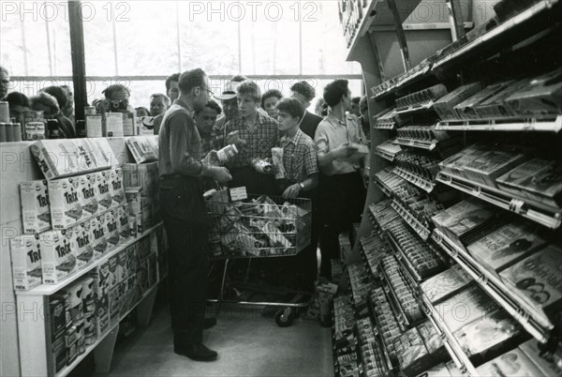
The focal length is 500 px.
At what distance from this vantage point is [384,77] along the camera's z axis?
4.04 meters

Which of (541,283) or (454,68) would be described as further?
(454,68)

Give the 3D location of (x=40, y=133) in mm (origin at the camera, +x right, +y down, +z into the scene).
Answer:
(-1405, -320, 2924)

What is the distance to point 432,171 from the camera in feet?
7.77

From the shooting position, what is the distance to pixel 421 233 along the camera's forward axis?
240cm

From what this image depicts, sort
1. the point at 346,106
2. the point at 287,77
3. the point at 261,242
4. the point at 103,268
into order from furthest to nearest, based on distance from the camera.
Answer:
the point at 287,77 > the point at 346,106 > the point at 261,242 > the point at 103,268

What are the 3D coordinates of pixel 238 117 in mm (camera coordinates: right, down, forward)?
(-398, -660, 4668)

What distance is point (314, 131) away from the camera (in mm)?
5219

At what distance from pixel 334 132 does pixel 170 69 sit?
832cm

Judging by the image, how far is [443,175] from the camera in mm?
2088

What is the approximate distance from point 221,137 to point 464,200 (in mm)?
3011

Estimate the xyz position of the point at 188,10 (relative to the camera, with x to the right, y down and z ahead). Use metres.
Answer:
(-2.12, -4.08, 11.50)

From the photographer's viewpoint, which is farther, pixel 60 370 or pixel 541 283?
pixel 60 370

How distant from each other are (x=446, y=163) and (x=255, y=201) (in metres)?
2.29

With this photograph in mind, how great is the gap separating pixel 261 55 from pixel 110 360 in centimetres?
949

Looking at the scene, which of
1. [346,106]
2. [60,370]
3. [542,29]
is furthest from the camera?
[346,106]

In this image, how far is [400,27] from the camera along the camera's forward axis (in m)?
3.05

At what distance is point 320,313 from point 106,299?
184cm

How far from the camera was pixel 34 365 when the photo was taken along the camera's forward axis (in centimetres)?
264

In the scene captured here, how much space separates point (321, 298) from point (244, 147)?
1535mm

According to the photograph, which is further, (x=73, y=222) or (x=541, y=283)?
(x=73, y=222)

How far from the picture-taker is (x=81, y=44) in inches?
157

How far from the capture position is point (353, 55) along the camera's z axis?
163 inches
